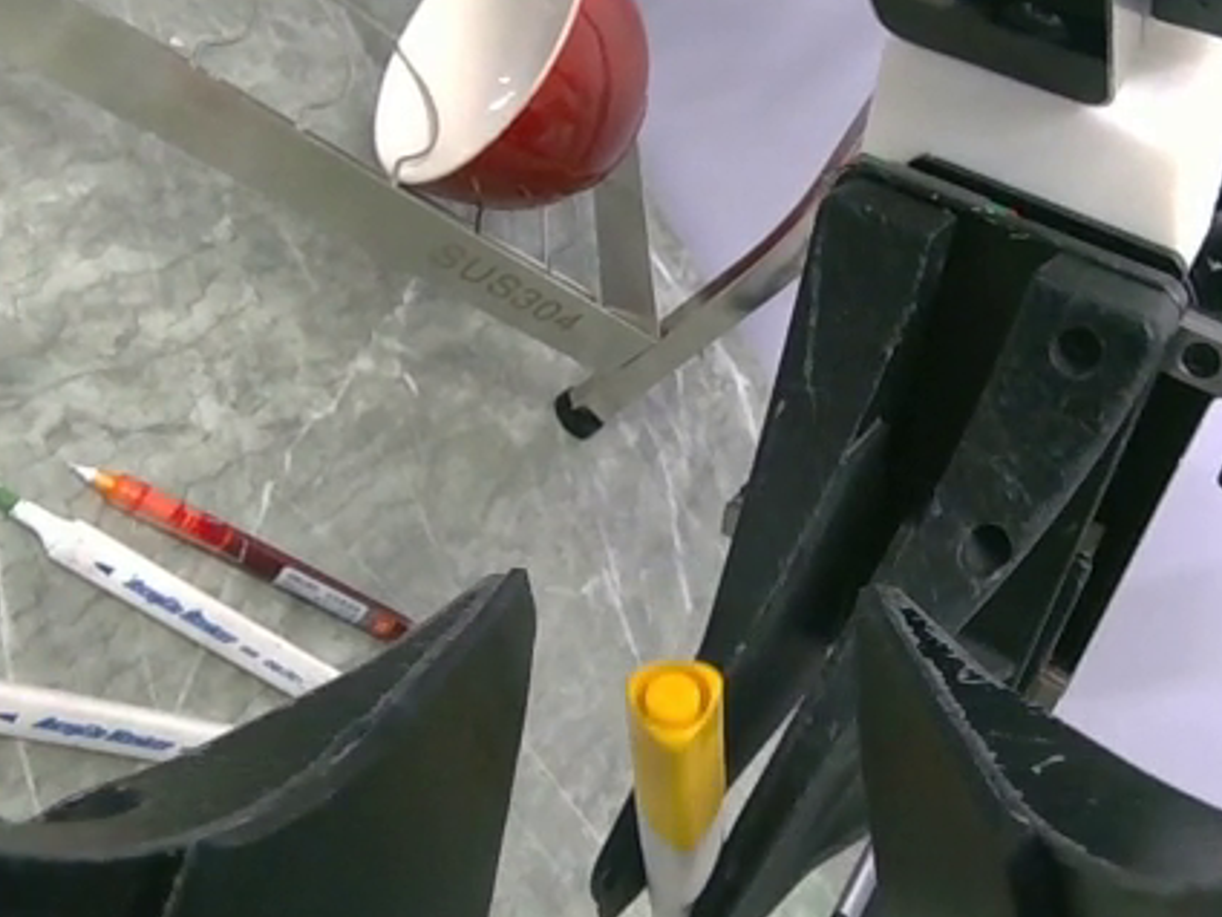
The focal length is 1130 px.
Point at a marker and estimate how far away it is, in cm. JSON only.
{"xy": [79, 549], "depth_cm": 29.5}
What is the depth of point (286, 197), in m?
0.359
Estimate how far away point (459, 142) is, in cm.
43.5
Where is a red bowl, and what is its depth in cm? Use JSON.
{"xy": [505, 53], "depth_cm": 44.5}
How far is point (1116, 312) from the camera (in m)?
0.161
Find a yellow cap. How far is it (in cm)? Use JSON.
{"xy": [672, 696], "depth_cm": 13.7}
